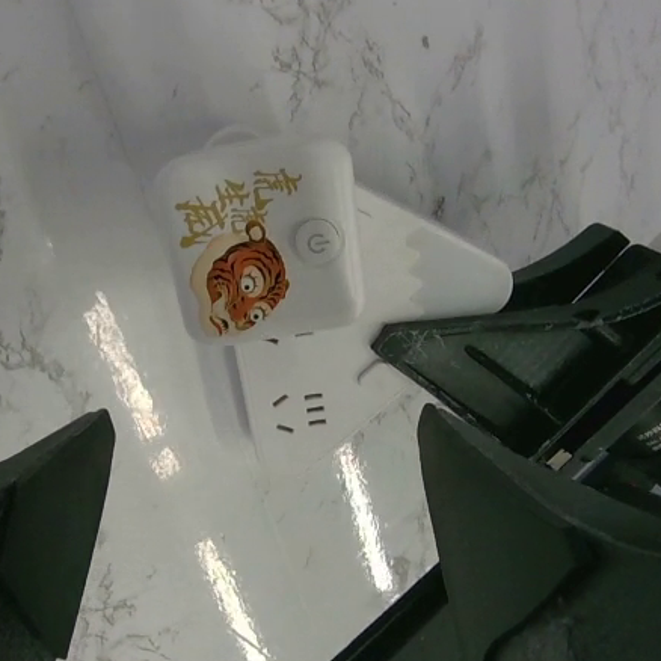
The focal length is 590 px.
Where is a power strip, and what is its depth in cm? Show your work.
Position in the image: (316, 387)
Edge pixels: (266, 462), (443, 230)
Size in pixels = √((443 - 266)² + (462 - 230)²) = 292 px
True size ≈ 12.3 cm
Distance = focal length × true size / size in pixels = 590 × 12.3 / 292 = 24.9 cm
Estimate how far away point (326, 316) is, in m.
0.175
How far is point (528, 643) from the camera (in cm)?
8.5
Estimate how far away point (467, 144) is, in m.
0.331
